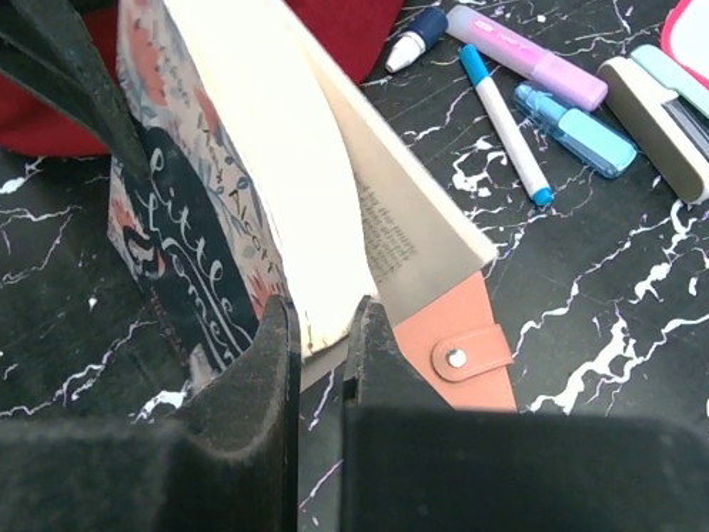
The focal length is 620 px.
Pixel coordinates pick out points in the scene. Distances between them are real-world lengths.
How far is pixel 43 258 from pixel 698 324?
0.37 metres

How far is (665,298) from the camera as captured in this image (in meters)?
0.34

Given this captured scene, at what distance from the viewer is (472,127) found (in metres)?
0.39

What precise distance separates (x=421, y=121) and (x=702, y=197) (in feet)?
0.56

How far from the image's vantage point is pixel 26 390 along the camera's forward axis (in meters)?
0.33

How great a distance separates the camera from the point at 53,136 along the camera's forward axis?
0.34 metres

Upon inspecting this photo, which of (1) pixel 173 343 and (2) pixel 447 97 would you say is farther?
(2) pixel 447 97

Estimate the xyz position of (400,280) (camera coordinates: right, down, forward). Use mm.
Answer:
(13, 4, 178)

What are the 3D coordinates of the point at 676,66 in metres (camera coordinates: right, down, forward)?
(0.201, -0.124, 0.374)

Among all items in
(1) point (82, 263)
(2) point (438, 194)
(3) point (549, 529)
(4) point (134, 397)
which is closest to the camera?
(3) point (549, 529)

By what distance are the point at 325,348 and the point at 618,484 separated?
80 millimetres

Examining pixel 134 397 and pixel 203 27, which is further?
pixel 134 397

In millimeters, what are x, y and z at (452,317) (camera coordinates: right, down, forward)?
(51, 26, 321)

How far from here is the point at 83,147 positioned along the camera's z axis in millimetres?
349

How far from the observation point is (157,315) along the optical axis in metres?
0.32

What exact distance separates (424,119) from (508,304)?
132mm

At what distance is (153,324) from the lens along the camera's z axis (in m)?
0.34

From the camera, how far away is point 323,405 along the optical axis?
10.0 cm

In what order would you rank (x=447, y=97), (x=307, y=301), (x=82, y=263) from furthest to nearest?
(x=447, y=97), (x=82, y=263), (x=307, y=301)

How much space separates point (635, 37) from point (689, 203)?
0.13 metres

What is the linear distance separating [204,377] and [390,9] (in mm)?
255

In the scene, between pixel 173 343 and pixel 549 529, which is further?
pixel 173 343

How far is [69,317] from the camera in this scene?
1.127 ft
